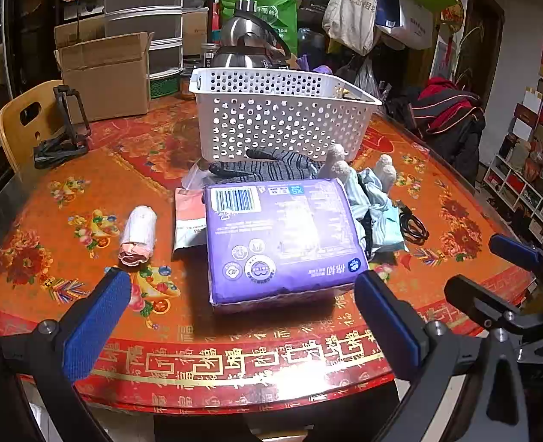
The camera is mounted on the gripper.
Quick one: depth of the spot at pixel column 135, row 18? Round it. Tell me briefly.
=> 0.46 m or so.
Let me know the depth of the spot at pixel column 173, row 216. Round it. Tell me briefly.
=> Approximately 0.31 m.
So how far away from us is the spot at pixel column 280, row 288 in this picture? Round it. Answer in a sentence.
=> That's 0.18 m.
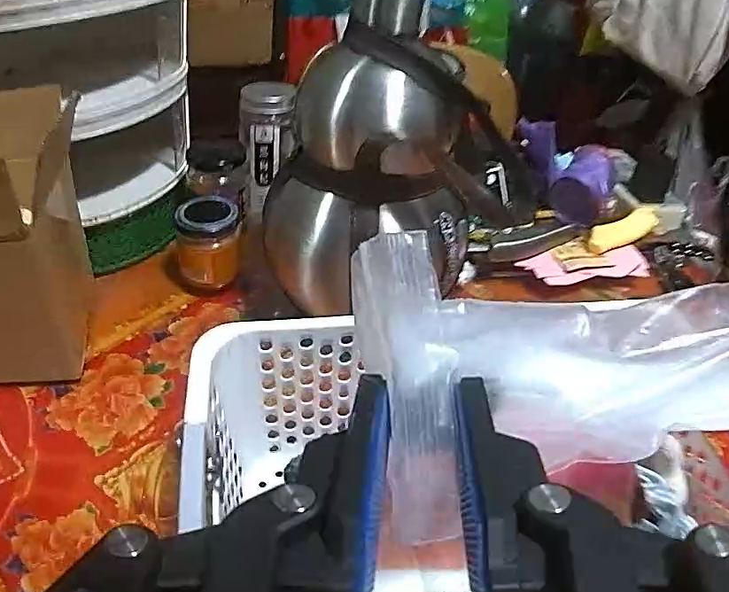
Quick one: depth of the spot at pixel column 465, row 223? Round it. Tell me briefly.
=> 0.41 m or so.
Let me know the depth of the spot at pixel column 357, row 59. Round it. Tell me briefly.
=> Approximately 0.34 m.
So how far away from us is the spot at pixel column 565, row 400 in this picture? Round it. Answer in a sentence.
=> That's 0.14 m.
